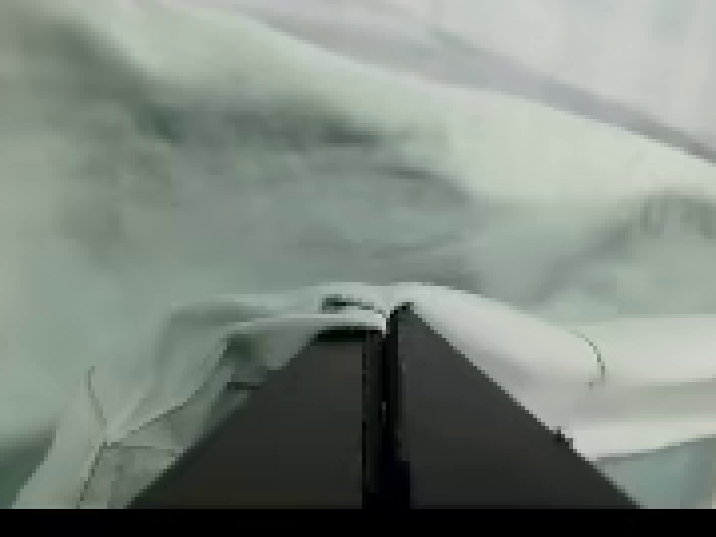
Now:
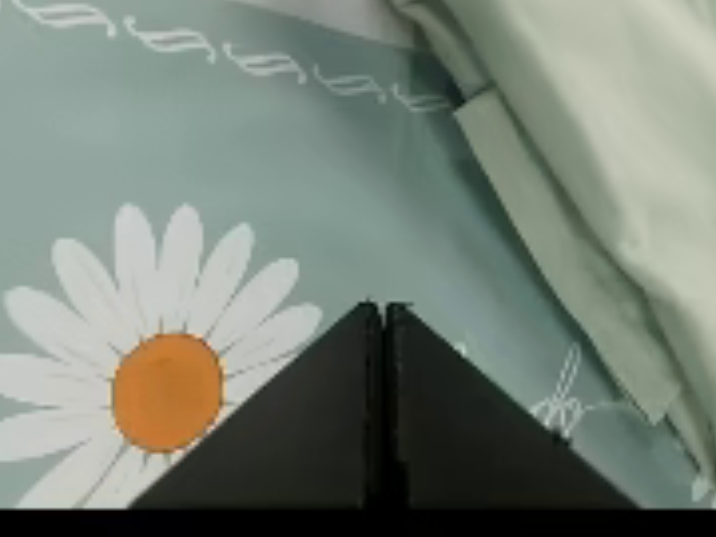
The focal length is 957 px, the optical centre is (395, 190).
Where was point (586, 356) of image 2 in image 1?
out of view
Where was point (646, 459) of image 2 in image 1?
out of view
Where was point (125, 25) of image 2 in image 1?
out of view
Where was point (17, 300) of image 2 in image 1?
out of view
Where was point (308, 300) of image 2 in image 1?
out of view
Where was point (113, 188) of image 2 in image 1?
out of view
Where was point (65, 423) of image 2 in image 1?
out of view
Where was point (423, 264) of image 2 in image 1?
out of view
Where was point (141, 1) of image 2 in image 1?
out of view
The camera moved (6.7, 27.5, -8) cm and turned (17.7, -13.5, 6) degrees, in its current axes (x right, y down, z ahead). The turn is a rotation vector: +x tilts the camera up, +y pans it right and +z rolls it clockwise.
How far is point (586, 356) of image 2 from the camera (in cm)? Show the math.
Match in image 1: out of view, so can't triangulate
Depth by eye ≈ 41.5 cm
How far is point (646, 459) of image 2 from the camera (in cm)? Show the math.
Match in image 1: out of view, so can't triangulate
Depth by eye ≈ 43.5 cm
